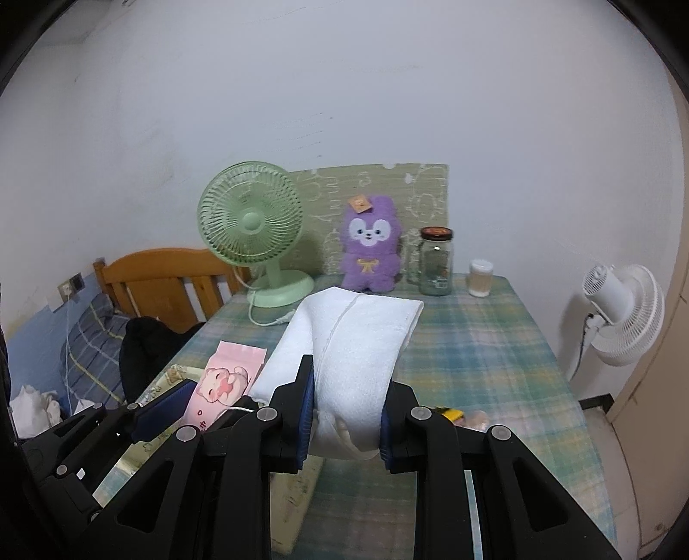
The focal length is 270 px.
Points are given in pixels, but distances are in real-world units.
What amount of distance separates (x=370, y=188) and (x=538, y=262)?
50.0cm

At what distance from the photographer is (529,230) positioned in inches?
21.71

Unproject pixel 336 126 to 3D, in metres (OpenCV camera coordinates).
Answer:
(-0.014, -0.400, 0.535)

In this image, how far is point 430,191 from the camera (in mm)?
571

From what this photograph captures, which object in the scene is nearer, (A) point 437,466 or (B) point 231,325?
(A) point 437,466

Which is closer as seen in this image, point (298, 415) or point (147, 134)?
point (298, 415)

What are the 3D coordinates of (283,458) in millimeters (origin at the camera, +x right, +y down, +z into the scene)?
(-17, 46, 64)

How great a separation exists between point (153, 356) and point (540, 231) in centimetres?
124.0

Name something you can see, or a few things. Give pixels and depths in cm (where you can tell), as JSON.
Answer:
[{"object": "plaid tablecloth", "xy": [495, 366], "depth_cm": 35.5}, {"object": "glass jar", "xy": [436, 263]}, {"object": "small white container", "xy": [481, 278], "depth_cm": 52.1}, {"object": "folded white towel", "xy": [349, 340], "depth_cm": 10.6}, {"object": "wipes pack", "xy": [224, 384], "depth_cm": 14.2}, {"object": "white floor fan", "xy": [625, 315]}]

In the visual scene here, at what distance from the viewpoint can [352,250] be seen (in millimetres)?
585

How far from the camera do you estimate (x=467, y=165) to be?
51.9 cm

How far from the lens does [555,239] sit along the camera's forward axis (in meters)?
0.539

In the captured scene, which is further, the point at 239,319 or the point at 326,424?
the point at 239,319

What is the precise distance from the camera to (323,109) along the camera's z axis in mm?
517

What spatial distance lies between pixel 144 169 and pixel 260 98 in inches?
19.78

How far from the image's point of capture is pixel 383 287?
1.950ft

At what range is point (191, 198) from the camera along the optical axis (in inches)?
26.83

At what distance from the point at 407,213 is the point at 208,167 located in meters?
0.567
